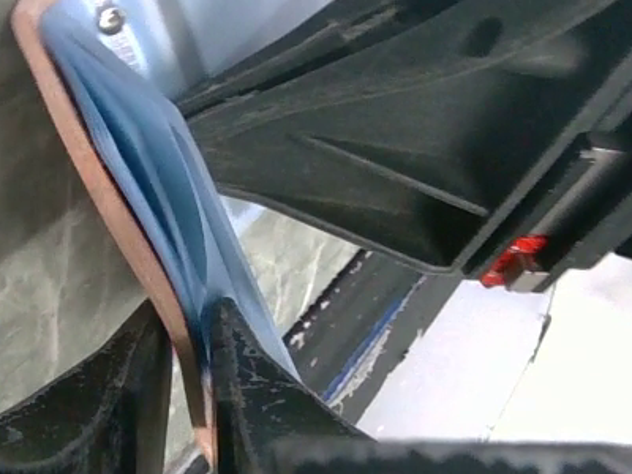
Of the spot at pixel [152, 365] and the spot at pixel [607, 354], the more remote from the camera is the spot at pixel [607, 354].
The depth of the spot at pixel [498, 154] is 16 cm.
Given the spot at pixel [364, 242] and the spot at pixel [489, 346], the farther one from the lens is the spot at pixel [489, 346].
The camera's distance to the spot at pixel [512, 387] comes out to 93 cm.
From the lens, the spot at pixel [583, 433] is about 97 cm away.
